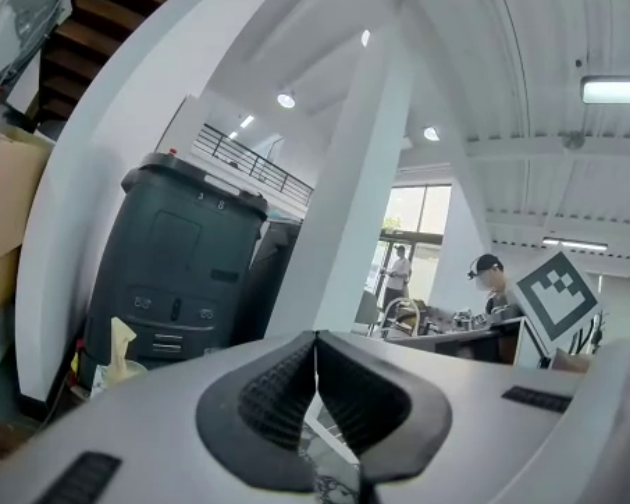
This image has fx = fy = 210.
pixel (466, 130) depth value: 1699mm
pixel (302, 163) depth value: 6208mm
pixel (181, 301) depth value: 656mm
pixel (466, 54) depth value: 961mm
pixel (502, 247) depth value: 4210mm
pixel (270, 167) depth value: 6023mm
